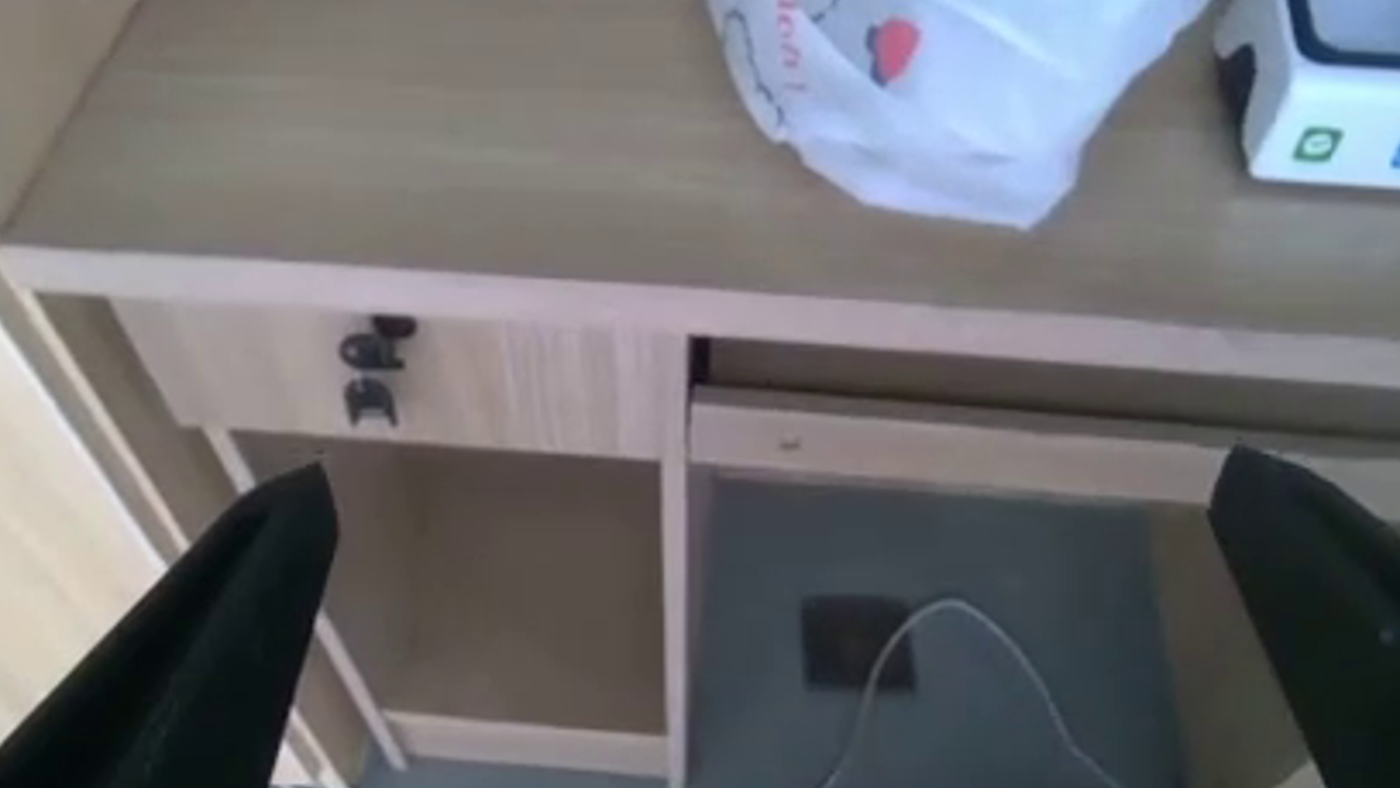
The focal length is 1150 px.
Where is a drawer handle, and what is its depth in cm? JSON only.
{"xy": [369, 349], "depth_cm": 52.9}
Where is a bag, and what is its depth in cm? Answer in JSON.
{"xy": [944, 29], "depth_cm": 43.9}
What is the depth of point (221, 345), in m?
0.561
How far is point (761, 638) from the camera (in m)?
1.167
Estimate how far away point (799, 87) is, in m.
0.484
